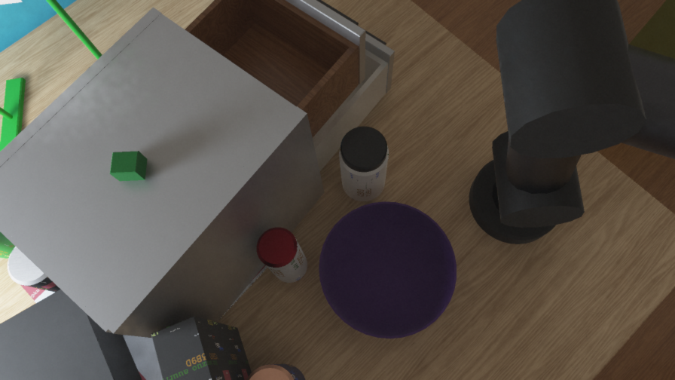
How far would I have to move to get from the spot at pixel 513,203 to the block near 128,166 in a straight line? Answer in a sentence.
My estimate is 46.1 cm.
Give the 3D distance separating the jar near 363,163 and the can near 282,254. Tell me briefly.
Around 16.1 cm.
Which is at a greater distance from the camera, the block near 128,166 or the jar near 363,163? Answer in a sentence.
The jar lies farther out.
